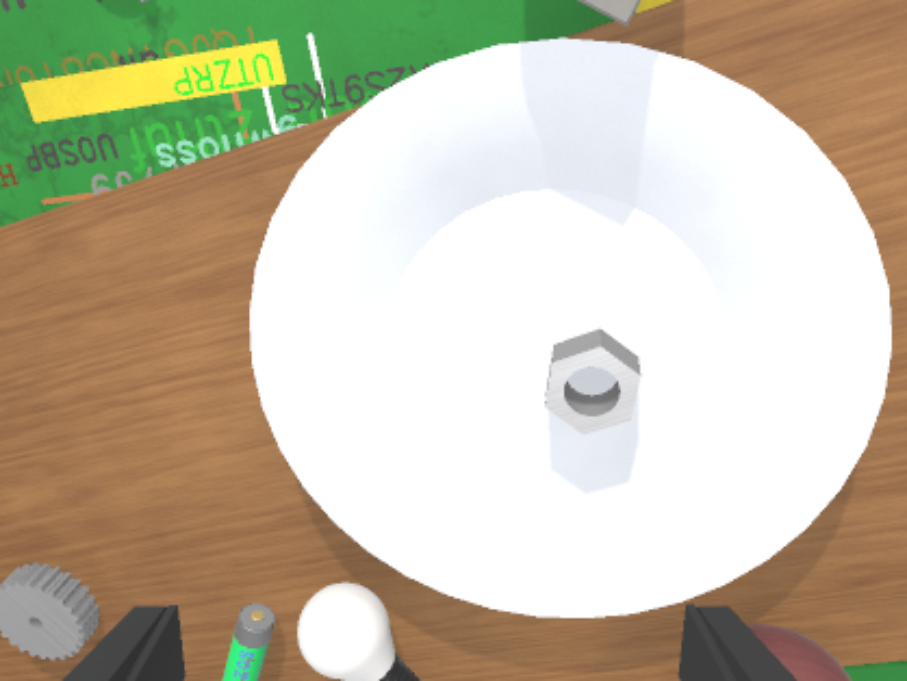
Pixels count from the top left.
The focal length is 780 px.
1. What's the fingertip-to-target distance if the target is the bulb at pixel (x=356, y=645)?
The gap is 5.8 inches.
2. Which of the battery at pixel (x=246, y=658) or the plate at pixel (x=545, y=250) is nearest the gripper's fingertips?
The plate.
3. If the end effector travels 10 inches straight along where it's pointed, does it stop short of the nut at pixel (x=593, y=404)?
No
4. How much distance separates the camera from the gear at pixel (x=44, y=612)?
About 12.5 inches.
